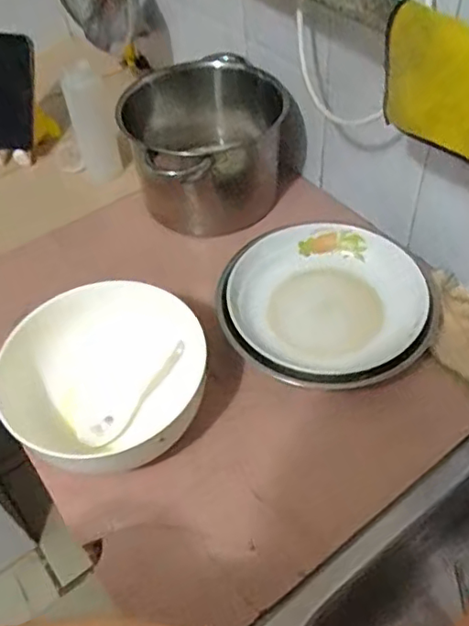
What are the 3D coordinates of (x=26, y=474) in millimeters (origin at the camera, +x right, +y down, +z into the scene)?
(-479, 371, 1392)

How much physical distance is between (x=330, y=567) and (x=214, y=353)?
0.235m

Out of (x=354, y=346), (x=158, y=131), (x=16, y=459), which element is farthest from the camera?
(x=16, y=459)

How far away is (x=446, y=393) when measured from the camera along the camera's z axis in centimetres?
56.4

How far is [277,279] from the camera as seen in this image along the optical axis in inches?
25.62

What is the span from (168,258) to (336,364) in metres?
0.258

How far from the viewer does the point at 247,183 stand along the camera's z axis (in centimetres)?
68.2

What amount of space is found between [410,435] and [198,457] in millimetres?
194

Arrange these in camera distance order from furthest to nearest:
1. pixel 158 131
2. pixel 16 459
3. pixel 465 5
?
pixel 16 459 → pixel 158 131 → pixel 465 5

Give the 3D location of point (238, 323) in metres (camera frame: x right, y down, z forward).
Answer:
(0.004, 0.011, 0.598)

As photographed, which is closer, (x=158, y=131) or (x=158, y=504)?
(x=158, y=504)

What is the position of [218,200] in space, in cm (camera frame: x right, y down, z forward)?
(-1.8, -13.1, 69.4)

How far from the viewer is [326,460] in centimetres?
53.9

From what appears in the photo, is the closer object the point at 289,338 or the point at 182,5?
the point at 289,338

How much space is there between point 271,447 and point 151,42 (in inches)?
25.92

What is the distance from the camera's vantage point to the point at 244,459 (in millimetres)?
546

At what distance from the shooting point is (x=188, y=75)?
730 millimetres

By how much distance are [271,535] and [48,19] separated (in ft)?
2.613

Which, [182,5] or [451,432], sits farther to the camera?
[182,5]

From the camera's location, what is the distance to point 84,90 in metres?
0.774

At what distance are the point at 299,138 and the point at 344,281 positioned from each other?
7.64 inches

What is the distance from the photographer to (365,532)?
0.493 meters

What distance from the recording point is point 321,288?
2.086 feet
